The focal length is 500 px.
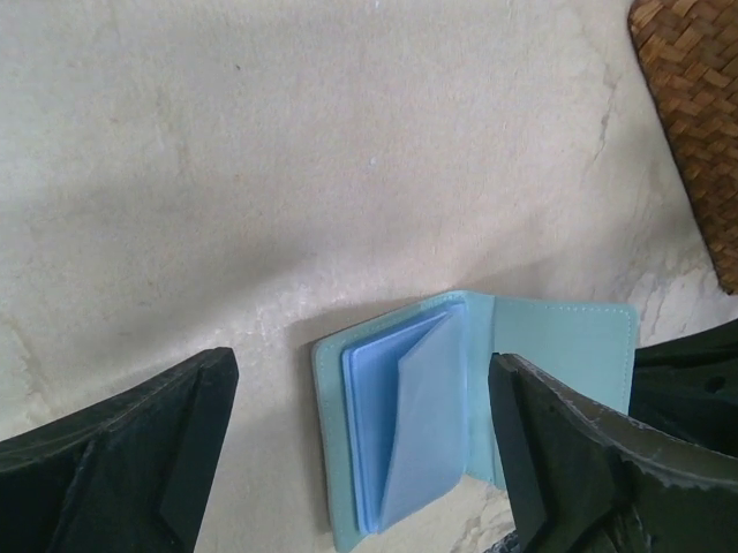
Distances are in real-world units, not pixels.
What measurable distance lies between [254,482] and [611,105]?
0.862 ft

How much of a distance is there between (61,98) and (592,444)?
0.16m

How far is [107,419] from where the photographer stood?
0.09m

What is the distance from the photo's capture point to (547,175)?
10.01 inches

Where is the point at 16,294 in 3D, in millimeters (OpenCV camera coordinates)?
(-104, 5, 149)

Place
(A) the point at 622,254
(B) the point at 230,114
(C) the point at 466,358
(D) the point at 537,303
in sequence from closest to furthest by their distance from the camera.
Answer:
(B) the point at 230,114, (D) the point at 537,303, (C) the point at 466,358, (A) the point at 622,254

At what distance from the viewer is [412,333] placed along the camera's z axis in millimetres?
217

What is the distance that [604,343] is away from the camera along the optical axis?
19.8cm

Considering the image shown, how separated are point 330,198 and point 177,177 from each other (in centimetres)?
5.6

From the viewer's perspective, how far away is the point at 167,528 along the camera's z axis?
0.339 ft

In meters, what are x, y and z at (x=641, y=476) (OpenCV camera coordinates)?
(0.035, 0.026, 0.063)

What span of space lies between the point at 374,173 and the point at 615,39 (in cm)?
16.5

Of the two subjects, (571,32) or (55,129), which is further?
(571,32)

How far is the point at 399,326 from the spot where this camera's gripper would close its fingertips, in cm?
7.1

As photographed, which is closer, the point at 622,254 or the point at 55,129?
the point at 55,129

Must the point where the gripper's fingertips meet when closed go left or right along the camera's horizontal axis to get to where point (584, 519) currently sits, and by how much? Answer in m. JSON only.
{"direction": "right", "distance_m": 0.037}

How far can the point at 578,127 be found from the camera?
25.9cm

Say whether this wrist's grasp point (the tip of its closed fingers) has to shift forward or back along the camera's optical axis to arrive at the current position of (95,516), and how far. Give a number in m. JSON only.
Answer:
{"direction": "back", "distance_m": 0.071}

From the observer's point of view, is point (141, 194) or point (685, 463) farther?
point (141, 194)

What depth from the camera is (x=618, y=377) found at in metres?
0.20

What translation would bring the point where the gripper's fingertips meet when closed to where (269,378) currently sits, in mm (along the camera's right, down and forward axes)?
(-37, 15, 49)

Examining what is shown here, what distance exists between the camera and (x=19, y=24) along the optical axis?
0.449 feet

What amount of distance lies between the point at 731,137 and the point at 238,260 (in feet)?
0.91

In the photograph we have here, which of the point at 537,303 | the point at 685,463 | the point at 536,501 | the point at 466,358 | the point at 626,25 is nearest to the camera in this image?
the point at 685,463

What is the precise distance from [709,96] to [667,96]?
0.072 feet

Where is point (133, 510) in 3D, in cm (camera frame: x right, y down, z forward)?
(-4.2, 4.2, 8.9)

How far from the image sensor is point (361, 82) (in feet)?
0.63
